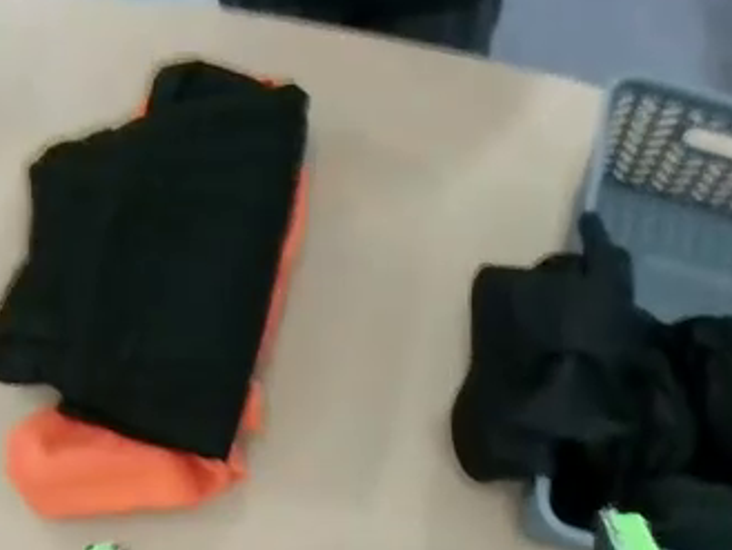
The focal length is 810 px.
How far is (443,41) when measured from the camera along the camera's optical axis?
86.4cm

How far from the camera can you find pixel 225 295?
48.7 cm

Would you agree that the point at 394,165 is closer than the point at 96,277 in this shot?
No

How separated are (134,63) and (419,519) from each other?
44.6 cm

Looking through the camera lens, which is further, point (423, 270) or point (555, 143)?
point (555, 143)

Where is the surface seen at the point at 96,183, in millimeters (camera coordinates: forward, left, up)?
(526, 182, 64)

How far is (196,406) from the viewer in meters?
0.464

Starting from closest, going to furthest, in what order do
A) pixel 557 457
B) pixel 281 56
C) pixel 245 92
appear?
pixel 557 457 < pixel 245 92 < pixel 281 56

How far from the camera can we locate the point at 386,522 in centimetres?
51.8

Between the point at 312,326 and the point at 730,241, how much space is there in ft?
1.091

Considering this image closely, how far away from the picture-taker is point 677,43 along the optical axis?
180.5cm

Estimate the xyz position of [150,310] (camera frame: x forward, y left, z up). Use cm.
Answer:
(48.4, 13.2, -2.1)

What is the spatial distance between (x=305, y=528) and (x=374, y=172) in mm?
273

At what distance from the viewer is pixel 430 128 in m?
0.638

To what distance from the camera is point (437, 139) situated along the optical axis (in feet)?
2.082

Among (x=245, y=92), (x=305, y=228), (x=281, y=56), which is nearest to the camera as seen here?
(x=245, y=92)

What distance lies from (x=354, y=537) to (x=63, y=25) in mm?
519

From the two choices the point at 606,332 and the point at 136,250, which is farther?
the point at 136,250

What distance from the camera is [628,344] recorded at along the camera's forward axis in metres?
0.430

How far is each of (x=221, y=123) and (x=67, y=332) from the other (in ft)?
0.561

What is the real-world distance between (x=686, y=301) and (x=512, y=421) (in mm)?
235

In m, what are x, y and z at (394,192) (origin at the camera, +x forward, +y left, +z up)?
(0.615, -0.022, 0.063)

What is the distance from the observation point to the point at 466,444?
0.470m
